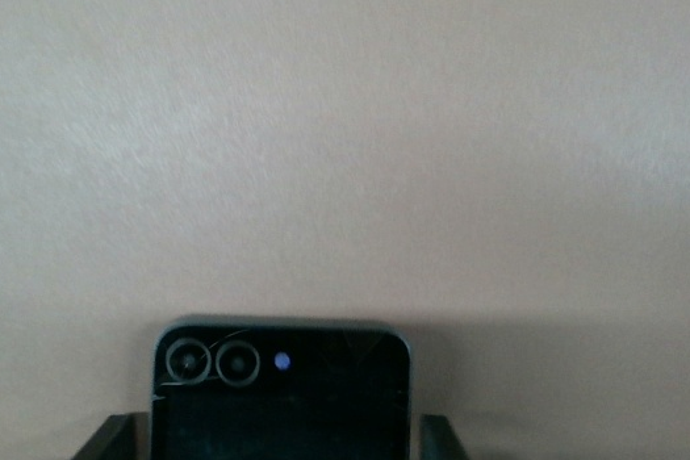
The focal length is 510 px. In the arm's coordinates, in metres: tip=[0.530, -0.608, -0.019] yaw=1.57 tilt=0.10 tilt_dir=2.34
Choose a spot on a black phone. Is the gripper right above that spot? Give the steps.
Black phone: at (279, 435)
Where the gripper would land: (278, 429)
Offset right in the picture ≈ 0.000 m
Offset up in the picture ≈ 0.008 m
Picture right, in the arm's axes = (cos(yaw), sin(yaw)) = (cos(1.57), sin(1.57)) = (0.001, 1.000)
Picture up, in the arm's axes = (-sin(yaw), cos(yaw)) = (-1.000, 0.001)
Move = offset right · picture right + offset up · picture up = 0.000 · (0.001, 1.000) + 0.008 · (-1.000, 0.001) = (-0.008, 0.000) m
Target = tip + move = (0.530, -0.608) + (-0.008, 0.000) = (0.522, -0.608) m
Length of the move = √((-0.008)² + 0.000²) = 0.008 m
Lined up (within 0.02 m)? 0.008 < 0.02, so yes
